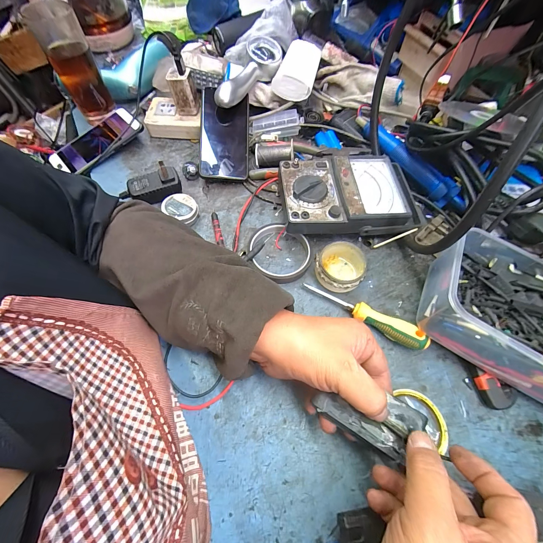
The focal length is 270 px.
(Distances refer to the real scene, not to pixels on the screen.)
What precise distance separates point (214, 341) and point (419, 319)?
228 millimetres

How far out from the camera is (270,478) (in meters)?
0.258

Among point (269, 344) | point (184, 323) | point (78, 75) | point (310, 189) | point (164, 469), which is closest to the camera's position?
point (164, 469)

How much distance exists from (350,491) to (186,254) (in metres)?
0.281

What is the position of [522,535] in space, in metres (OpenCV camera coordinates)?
(0.155, 0.163, 0.165)

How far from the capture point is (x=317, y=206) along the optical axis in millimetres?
354

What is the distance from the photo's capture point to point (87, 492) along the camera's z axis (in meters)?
0.115

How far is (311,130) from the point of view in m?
0.481

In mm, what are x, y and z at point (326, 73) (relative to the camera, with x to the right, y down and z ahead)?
(103, -372, 504)

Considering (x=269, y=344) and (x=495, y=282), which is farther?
(x=495, y=282)

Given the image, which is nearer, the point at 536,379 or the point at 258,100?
the point at 536,379

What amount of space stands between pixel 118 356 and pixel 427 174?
0.458m

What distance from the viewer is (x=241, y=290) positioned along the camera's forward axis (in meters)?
0.249

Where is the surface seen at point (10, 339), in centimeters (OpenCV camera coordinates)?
(-14.6, 3.8, 15.0)

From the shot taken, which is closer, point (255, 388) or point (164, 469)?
point (164, 469)

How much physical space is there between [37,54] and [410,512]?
144.9cm

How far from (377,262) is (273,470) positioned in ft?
0.917

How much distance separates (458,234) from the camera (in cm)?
27.3

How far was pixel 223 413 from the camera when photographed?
0.282m

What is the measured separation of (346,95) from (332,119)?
0.238 ft

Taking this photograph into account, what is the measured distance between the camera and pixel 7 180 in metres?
0.198

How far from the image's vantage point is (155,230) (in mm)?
273

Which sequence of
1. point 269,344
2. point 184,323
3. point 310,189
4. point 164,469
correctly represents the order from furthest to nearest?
point 310,189 → point 184,323 → point 269,344 → point 164,469
